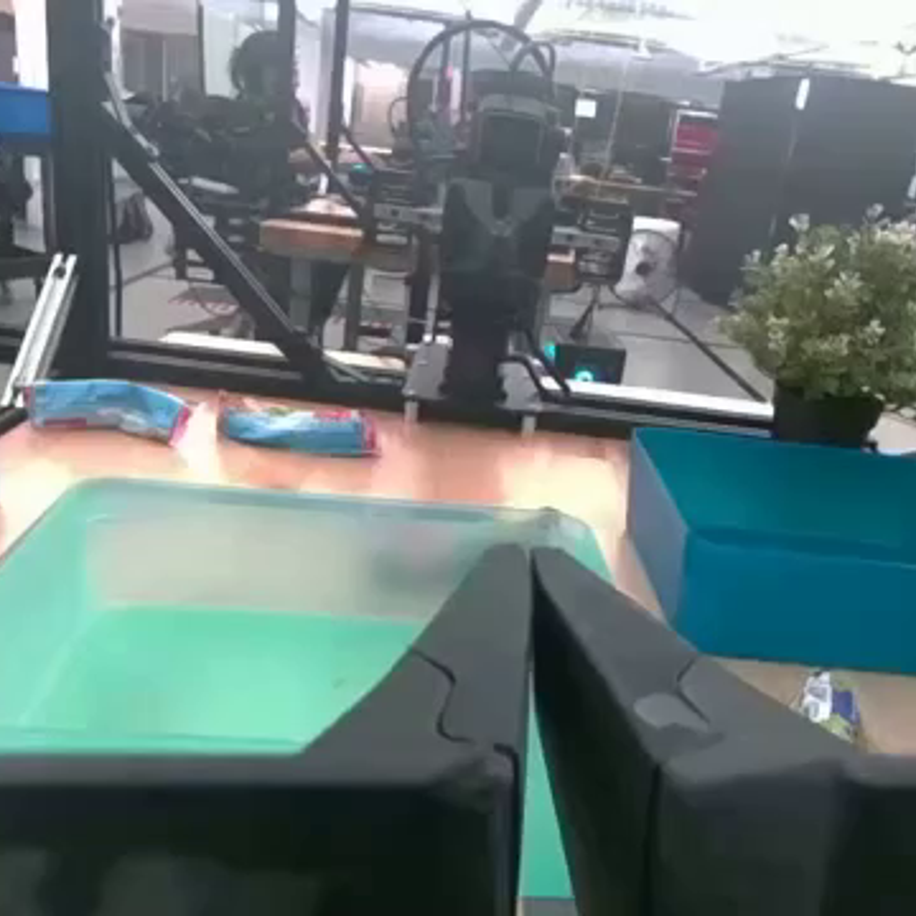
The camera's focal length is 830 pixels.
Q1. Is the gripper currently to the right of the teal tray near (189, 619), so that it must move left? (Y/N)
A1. Y

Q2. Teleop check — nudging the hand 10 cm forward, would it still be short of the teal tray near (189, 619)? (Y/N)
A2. Y

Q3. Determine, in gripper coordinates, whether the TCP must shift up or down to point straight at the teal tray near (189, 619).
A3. down

